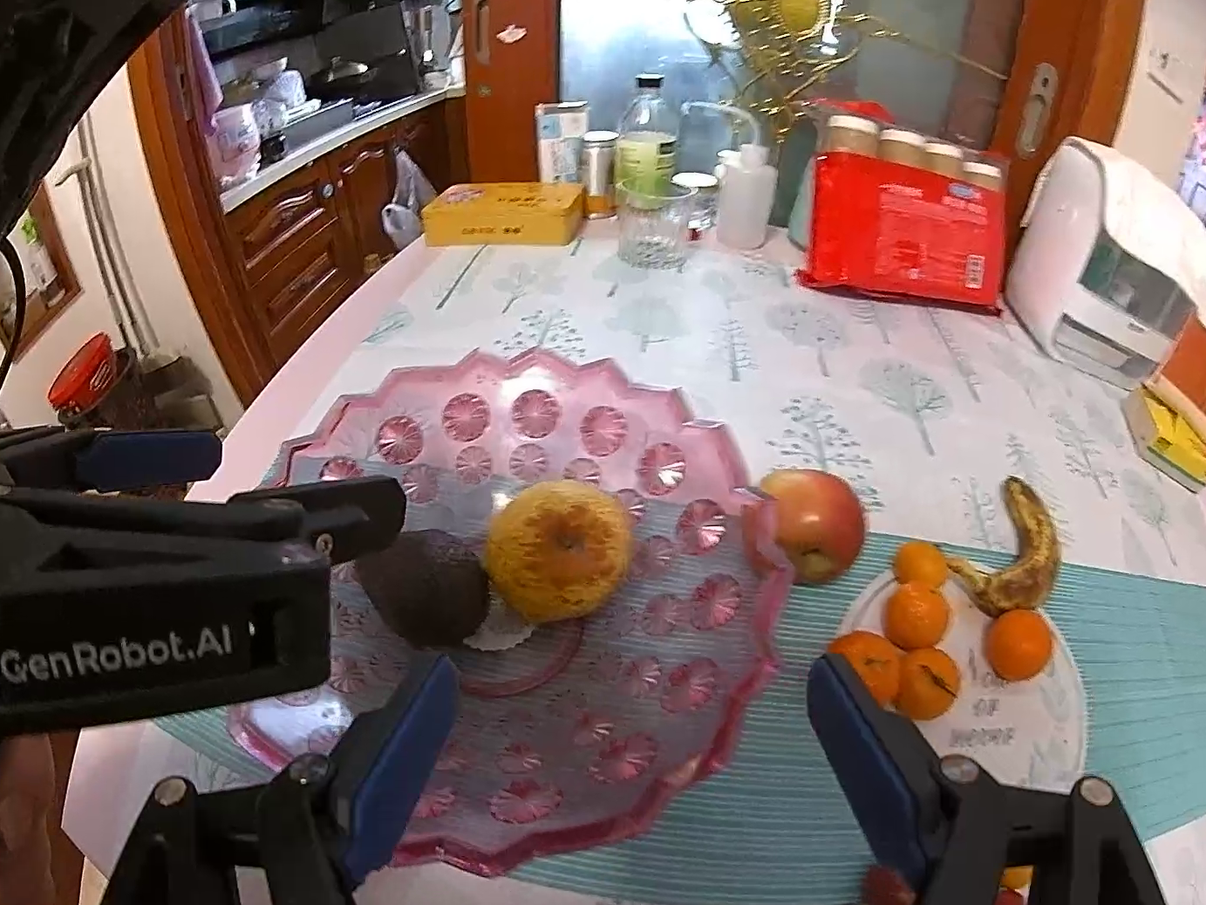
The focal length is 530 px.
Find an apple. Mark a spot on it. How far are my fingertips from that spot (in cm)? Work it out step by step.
Where the fingertips would meet: pixel (637, 661), depth ~ 12.9 cm
Apple: pixel (821, 522), depth ~ 26.2 cm
Forward = object depth - fingertip depth = 26.2 - 12.9 = 13.3 cm
Right of the fingertips ~ 9.6 cm
Down from the fingertips ~ -3.2 cm
Total distance = sqrt(forward**2 + right**2 + down**2) = sqrt(13.3**2 + 9.6**2 + (-3.2)**2) = 16.7 cm
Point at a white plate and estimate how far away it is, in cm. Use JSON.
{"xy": [1025, 730], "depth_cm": 24.1}
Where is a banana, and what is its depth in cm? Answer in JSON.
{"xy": [1020, 585], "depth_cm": 27.6}
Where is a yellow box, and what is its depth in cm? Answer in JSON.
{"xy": [492, 210], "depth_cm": 52.6}
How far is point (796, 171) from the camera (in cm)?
57.1
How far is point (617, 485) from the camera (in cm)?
30.2
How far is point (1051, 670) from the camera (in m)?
0.265
